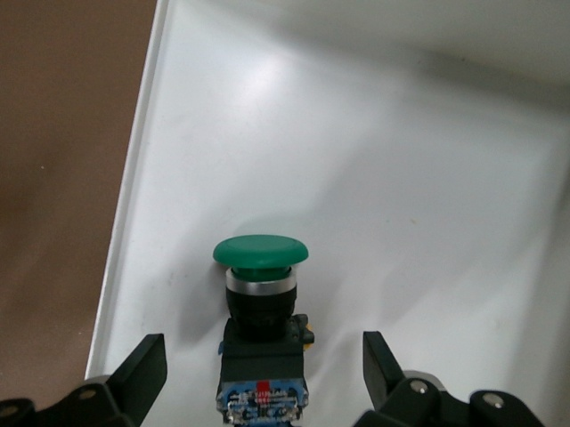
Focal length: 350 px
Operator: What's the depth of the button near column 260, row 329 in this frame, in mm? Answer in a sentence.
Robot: Seen from the camera, the button near column 260, row 329 lies at a depth of 163 millimeters.
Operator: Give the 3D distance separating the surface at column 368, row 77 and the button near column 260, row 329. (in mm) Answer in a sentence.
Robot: The direct distance between the surface at column 368, row 77 and the button near column 260, row 329 works out to 157 millimeters.
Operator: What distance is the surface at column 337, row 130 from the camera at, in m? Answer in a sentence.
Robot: Looking through the camera, the surface at column 337, row 130 is about 0.208 meters away.
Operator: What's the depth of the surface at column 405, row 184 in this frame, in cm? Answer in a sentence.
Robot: Along the camera's viewing axis, the surface at column 405, row 184 is 20.9 centimeters out.
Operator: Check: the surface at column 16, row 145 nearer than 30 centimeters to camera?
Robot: yes
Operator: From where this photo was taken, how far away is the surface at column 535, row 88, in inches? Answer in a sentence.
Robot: The surface at column 535, row 88 appears at a camera distance of 8.0 inches.
